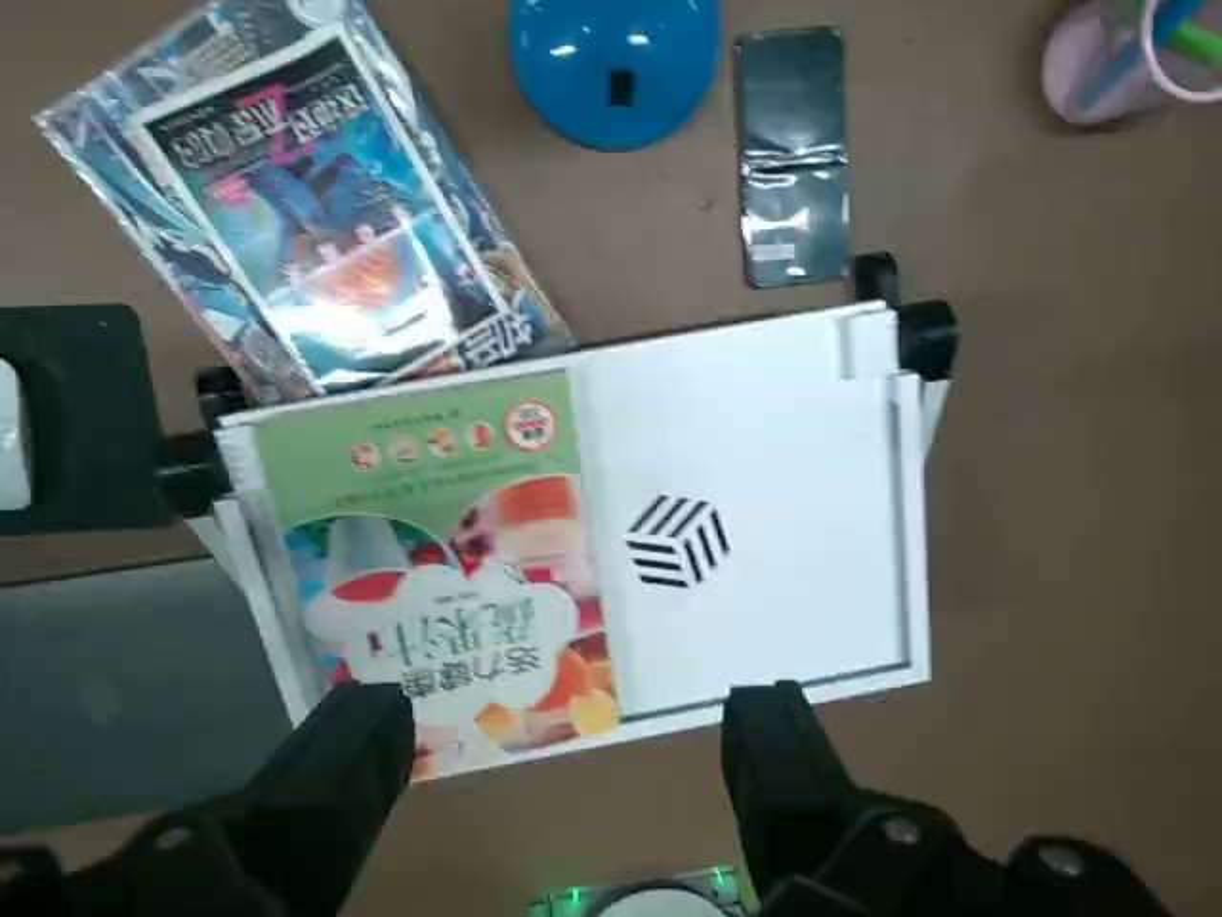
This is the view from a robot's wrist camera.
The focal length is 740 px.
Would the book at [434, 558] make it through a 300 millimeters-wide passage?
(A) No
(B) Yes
(B) Yes
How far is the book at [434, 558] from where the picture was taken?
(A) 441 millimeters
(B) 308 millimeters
(A) 441 millimeters
